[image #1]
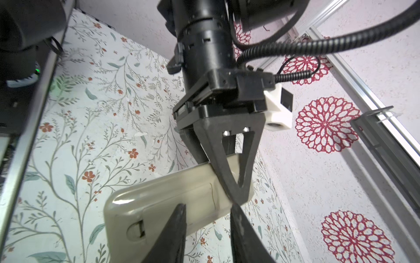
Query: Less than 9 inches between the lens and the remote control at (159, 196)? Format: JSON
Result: {"value": true}
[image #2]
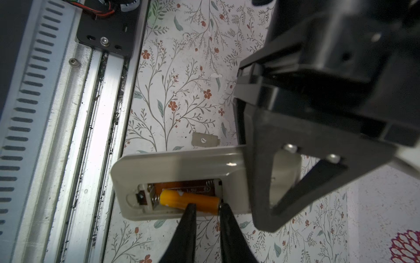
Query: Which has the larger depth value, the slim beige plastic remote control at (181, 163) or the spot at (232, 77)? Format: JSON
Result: {"value": "spot at (232, 77)"}
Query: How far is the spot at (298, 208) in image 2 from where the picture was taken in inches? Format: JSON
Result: {"value_in": 3.7}
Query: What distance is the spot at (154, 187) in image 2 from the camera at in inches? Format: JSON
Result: {"value_in": 4.0}
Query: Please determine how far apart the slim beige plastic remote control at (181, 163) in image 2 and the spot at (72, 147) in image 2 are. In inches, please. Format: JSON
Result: {"value_in": 7.9}
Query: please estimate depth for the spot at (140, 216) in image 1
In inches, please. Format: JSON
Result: {"value_in": 3.9}
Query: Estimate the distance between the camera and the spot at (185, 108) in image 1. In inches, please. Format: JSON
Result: {"value_in": 5.5}
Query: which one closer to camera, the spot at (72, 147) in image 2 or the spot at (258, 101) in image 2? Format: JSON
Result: {"value": "spot at (258, 101) in image 2"}
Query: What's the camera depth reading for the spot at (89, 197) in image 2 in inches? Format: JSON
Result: {"value_in": 8.0}
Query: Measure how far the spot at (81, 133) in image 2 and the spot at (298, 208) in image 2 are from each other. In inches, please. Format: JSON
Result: {"value_in": 10.4}
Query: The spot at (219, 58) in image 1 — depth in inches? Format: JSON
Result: {"value_in": 5.0}
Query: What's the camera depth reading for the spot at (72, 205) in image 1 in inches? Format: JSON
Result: {"value_in": 8.0}
